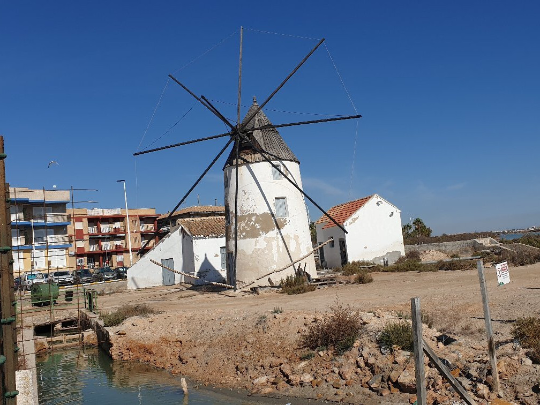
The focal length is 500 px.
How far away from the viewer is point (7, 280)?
5.05m

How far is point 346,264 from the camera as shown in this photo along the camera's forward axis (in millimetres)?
28112

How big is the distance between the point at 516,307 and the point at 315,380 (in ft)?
15.6

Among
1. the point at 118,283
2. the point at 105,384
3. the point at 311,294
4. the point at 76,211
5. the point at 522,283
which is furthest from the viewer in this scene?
the point at 76,211

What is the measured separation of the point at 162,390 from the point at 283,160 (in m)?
13.2

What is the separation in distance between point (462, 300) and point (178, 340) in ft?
24.8

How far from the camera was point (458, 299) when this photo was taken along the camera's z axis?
12.8m

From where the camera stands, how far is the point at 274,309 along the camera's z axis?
13.8 meters

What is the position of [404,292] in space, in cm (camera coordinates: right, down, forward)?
(428, 286, 1595)

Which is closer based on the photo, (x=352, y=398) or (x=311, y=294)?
(x=352, y=398)

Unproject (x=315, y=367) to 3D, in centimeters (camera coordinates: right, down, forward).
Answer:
(91, 330, 1001)

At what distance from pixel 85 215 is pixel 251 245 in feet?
108

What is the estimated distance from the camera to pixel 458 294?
13835mm

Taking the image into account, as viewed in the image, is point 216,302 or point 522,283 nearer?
point 522,283

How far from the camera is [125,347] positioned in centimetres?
1431

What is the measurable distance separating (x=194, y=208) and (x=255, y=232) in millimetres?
29814

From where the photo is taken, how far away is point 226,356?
11870mm

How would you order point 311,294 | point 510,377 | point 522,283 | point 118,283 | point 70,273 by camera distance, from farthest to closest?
point 70,273, point 118,283, point 311,294, point 522,283, point 510,377

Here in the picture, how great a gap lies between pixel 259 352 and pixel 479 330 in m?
4.70

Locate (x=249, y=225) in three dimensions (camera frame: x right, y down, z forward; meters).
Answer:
(-0.86, 0.99, 21.28)

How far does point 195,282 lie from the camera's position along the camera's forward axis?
28.0 meters

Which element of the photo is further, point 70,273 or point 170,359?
point 70,273

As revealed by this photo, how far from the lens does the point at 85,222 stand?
53.5 metres
